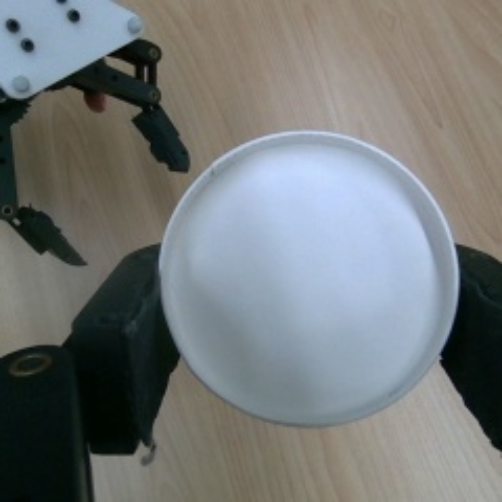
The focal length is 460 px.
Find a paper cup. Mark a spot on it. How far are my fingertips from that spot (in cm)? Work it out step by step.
Where the fingertips would meet: at (302, 277), depth ≈ 11.2 cm
Paper cup: at (308, 266), depth ≈ 8.4 cm
Ahead = object depth − fingertip depth = 8.4 − 11.2 = -2.8 cm
Right of the fingertips ≈ -0.1 cm
Down from the fingertips ≈ -0.4 cm
Total distance = √(ahead² + right² + down²) = √((-2.8)² + (-0.1)² + (-0.4)²) = 2.8 cm
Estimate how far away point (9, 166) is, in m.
0.217
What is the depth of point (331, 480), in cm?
30.7
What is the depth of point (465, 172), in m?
0.342
